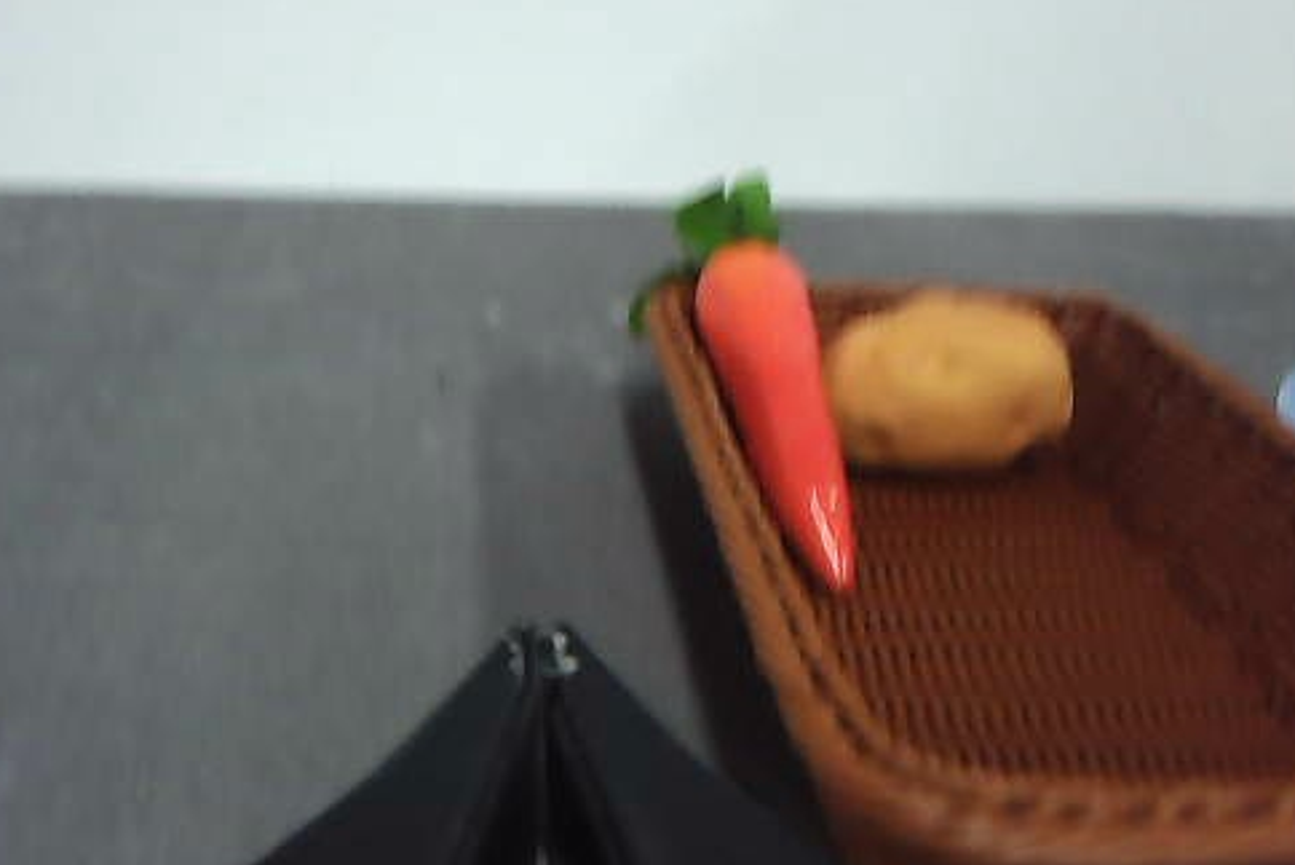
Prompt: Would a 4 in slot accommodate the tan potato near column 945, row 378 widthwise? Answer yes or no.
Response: Yes.

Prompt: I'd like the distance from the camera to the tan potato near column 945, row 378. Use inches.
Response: 16.2 in.

